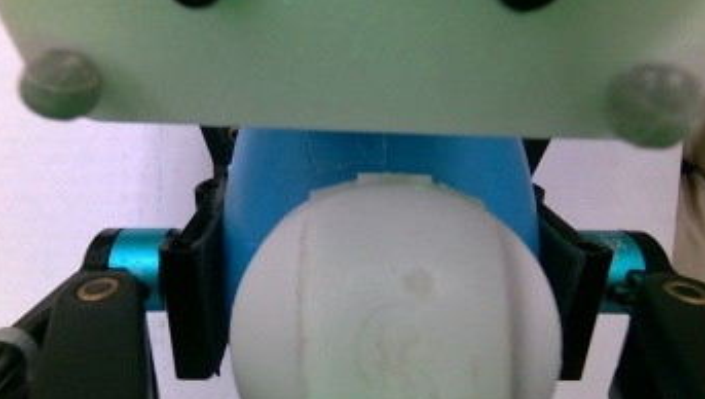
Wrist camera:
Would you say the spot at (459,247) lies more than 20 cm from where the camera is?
no
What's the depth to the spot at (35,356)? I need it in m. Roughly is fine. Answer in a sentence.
From where the picture was taken, the spot at (35,356) is about 0.06 m away.
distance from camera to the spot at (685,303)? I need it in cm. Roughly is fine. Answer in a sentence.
Seen from the camera, the spot at (685,303) lies at a depth of 7 cm.
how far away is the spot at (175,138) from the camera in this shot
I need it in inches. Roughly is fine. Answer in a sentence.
Looking through the camera, the spot at (175,138) is about 10 in away.
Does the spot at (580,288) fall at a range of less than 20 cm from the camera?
yes
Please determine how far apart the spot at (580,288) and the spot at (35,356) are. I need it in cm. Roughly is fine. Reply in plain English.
Straight-line distance, the spot at (580,288) to the spot at (35,356): 9 cm.
